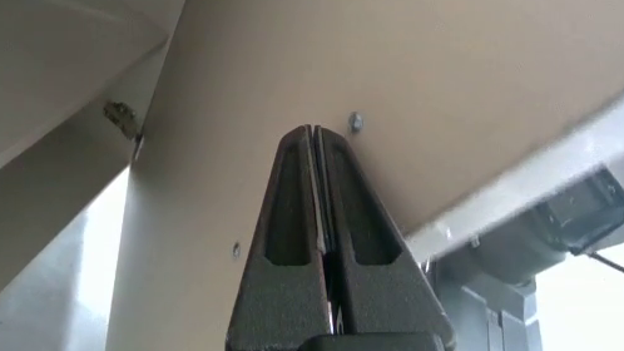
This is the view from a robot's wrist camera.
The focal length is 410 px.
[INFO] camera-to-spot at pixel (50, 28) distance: 15in
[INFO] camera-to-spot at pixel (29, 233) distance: 20in
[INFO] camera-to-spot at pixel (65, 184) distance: 22in
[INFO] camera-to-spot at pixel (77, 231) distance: 26in
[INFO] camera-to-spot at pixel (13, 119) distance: 13in
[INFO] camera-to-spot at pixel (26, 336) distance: 22in
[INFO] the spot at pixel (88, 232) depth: 26in
